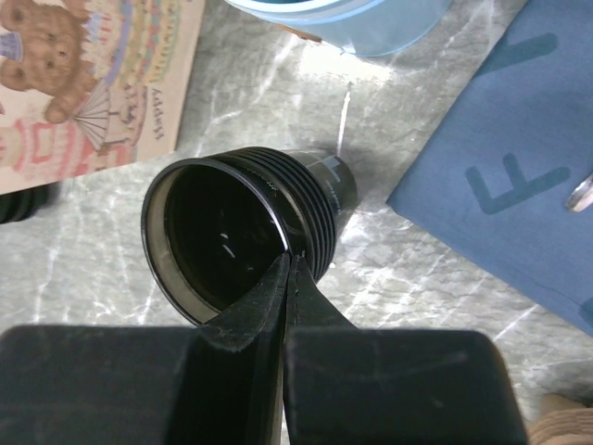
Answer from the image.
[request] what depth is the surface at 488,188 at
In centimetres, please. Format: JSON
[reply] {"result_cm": 24.4}
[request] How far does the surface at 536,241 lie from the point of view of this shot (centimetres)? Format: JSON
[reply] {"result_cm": 24.9}
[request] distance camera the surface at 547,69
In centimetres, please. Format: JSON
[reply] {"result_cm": 21.1}
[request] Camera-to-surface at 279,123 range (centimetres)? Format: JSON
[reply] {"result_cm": 28.5}
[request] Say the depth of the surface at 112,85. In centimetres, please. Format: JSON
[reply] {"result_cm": 22.9}
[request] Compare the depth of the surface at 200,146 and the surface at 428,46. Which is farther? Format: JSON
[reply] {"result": "surface at 200,146"}
